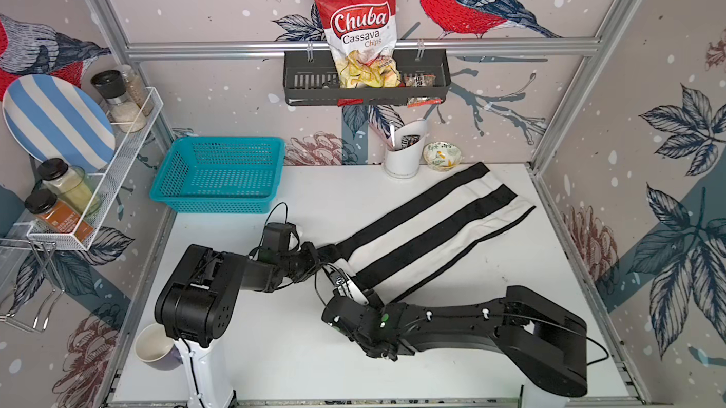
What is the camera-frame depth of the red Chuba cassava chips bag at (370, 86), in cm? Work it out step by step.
Physical span ≈ 14.8 cm
Edges: (340, 88), (401, 84)
Apparent span = √((401 - 340)² + (88 - 84)²) = 61 px
Focal length ≈ 370 px
Distance = focal length × physical span / apparent span = 370 × 14.8 / 61 = 89.8 cm
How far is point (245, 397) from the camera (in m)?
0.81
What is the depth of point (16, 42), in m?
0.67
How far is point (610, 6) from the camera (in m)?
0.89
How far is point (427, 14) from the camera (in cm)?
93.0
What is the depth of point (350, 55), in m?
0.85
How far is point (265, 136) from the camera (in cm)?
119.0
